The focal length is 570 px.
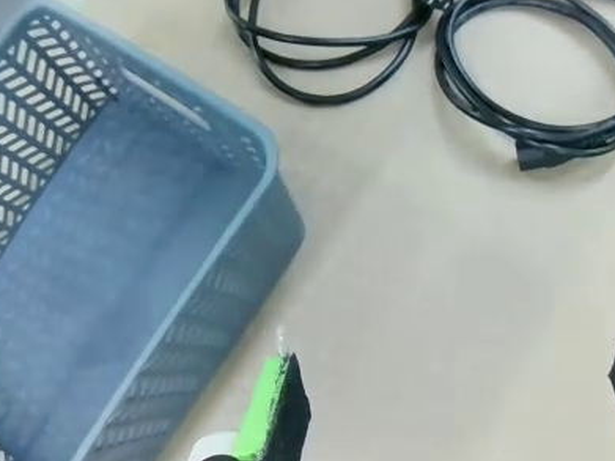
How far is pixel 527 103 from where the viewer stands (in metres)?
0.38

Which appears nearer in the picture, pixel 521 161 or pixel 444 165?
pixel 521 161

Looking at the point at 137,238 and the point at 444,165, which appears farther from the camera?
the point at 137,238

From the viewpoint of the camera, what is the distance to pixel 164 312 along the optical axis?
387 mm

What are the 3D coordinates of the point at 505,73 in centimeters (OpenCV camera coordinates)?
(14.3, -11.3, 38.5)

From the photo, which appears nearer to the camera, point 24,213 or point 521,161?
point 521,161

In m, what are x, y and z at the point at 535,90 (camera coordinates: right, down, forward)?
(0.163, -0.099, 0.378)

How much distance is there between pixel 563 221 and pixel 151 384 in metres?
0.28

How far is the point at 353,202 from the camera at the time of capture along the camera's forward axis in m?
0.39

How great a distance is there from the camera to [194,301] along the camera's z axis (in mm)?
273

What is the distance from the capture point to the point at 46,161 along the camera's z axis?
0.42 metres

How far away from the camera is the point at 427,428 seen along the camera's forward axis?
342 millimetres

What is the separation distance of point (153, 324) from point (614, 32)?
394mm

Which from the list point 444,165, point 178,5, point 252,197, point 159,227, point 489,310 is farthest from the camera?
point 178,5

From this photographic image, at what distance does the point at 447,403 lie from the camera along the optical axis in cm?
34.3

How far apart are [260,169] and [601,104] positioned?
24.6cm

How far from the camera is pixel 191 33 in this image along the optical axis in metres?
0.45

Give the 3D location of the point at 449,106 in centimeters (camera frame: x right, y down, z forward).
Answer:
(10.0, -8.7, 38.8)

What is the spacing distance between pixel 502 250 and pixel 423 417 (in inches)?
4.68

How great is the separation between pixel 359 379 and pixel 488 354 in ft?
0.27

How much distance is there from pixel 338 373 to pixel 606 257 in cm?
19.2

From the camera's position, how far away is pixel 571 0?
376 mm

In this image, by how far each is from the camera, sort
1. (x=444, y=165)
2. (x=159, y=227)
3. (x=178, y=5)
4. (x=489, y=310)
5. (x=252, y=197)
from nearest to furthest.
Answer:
(x=252, y=197)
(x=489, y=310)
(x=444, y=165)
(x=159, y=227)
(x=178, y=5)
